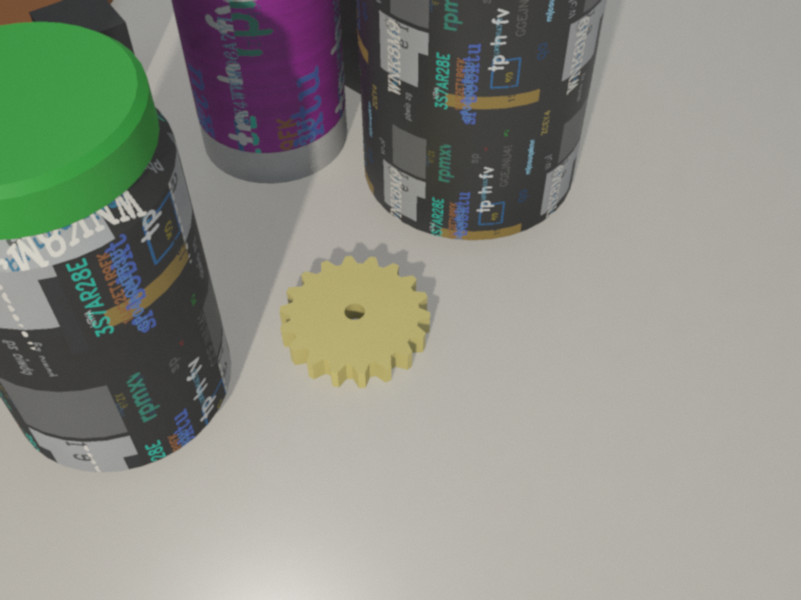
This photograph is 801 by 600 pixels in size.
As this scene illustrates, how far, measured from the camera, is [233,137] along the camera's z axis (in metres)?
0.327

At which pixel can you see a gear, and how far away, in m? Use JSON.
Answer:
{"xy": [363, 339], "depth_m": 0.286}

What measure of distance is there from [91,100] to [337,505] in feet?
0.420

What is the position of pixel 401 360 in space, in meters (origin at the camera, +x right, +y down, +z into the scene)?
(0.000, 0.019, 0.285)

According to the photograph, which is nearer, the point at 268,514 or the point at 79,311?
the point at 79,311

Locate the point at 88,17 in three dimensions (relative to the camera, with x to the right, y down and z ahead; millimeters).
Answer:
(-122, -111, 361)

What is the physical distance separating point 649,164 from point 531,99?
9.4cm

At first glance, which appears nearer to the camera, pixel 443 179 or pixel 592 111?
pixel 443 179

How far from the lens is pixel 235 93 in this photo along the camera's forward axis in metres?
0.311

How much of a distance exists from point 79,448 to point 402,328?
0.101 m

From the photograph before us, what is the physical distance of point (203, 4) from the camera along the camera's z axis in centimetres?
28.6

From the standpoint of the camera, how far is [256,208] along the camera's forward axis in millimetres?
334

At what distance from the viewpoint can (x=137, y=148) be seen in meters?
0.197

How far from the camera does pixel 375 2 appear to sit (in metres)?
0.262

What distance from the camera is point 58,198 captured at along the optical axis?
186mm

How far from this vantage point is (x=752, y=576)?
0.806 ft

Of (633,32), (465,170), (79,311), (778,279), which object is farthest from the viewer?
(633,32)

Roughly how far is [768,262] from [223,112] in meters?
0.195
